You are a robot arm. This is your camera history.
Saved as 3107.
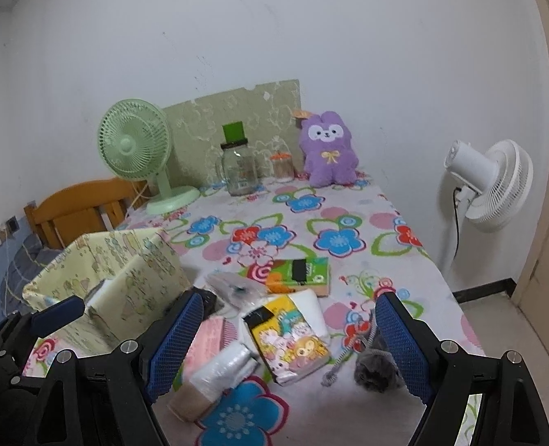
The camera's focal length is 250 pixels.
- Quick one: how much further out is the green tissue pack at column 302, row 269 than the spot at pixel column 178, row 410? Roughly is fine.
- 13 cm
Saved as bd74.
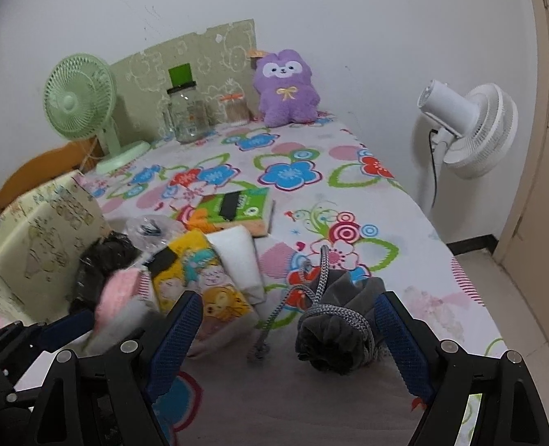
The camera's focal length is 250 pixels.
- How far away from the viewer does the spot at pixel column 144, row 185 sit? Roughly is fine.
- 39 cm
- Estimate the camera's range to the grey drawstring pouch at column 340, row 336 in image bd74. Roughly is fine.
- 11 cm
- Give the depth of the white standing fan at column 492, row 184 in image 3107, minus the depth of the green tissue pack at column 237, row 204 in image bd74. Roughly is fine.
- 26 cm
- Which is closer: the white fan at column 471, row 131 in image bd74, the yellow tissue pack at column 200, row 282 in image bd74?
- the yellow tissue pack
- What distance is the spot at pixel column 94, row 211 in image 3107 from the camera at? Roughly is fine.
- 86 cm
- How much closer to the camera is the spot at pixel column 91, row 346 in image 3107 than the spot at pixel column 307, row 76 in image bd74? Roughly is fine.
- 31 cm
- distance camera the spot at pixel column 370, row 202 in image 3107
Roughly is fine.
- 50 cm
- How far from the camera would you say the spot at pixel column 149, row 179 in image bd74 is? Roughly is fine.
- 41 cm
